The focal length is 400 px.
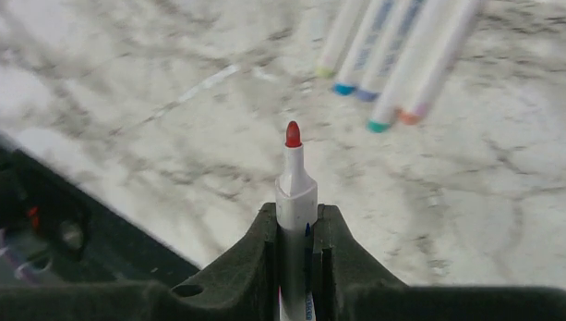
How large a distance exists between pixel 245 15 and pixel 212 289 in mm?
210

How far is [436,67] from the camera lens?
0.192m

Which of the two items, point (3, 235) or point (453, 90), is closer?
point (453, 90)

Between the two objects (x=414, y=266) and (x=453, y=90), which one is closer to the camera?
(x=453, y=90)

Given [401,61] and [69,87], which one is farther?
[69,87]

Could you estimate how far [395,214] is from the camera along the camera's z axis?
238 mm

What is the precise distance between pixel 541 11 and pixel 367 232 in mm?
154

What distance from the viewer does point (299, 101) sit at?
0.818 ft

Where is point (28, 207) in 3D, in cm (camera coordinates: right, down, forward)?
(-25.8, 4.8, 43.0)

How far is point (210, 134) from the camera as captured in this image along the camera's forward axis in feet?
0.964

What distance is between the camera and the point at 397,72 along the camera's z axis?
20.1 cm

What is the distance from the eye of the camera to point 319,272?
3.81 inches

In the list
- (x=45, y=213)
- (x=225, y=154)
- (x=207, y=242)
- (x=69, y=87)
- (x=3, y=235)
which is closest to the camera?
(x=225, y=154)

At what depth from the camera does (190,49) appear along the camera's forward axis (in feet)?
0.920

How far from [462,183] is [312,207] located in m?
0.125

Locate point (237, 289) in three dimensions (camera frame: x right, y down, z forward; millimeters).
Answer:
(-8, 24, 75)

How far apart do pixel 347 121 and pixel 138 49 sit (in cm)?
17.0

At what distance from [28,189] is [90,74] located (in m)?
0.162

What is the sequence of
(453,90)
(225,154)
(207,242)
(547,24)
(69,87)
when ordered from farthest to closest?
(69,87) > (207,242) > (225,154) > (453,90) > (547,24)

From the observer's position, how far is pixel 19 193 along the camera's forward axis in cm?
42.1

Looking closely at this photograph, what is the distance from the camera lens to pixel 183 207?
331 millimetres

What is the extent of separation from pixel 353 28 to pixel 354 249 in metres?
0.142

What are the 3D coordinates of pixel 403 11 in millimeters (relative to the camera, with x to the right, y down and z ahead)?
(59, -73, 191)
